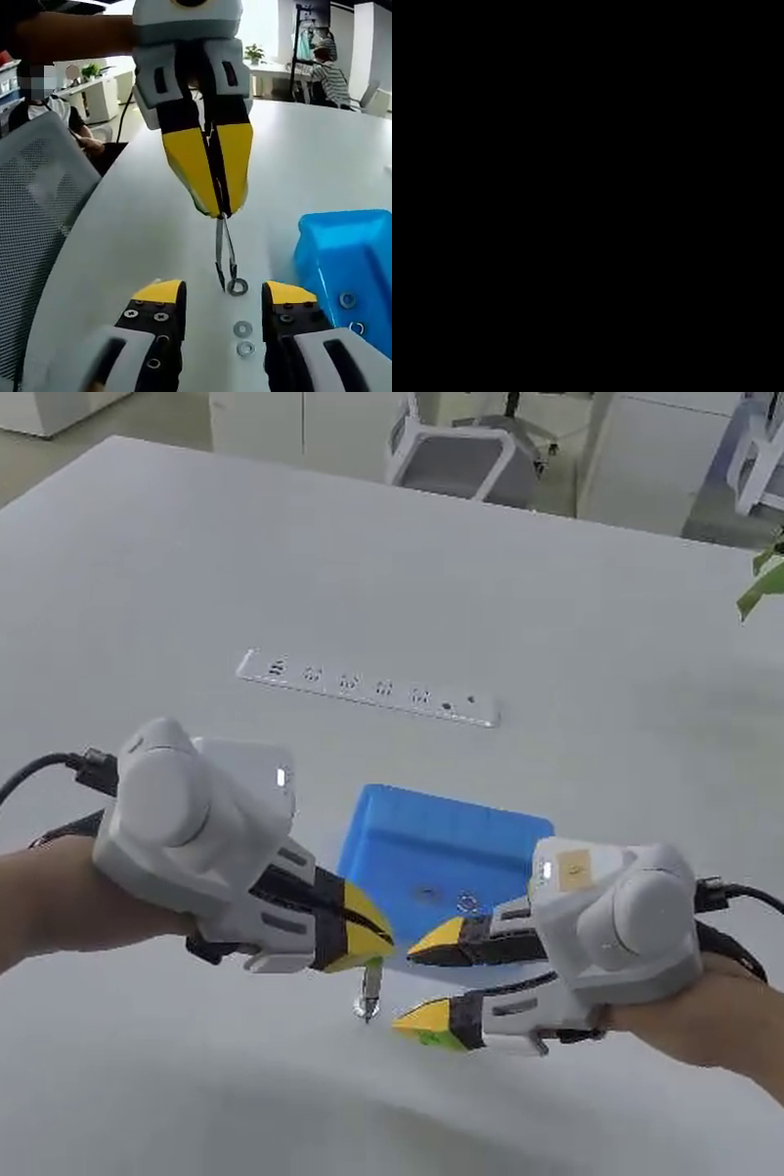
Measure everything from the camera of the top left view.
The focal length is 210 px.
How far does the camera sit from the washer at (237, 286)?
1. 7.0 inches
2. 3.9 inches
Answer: 1
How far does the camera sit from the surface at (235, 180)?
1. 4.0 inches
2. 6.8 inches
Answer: 1
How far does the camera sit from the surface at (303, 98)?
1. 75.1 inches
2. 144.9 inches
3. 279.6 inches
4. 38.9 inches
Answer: 1
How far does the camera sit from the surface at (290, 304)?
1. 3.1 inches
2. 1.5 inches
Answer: 1
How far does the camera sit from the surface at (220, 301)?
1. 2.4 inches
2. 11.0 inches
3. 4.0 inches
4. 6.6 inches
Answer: 4
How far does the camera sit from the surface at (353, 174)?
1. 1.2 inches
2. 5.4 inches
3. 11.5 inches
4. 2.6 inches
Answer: 3
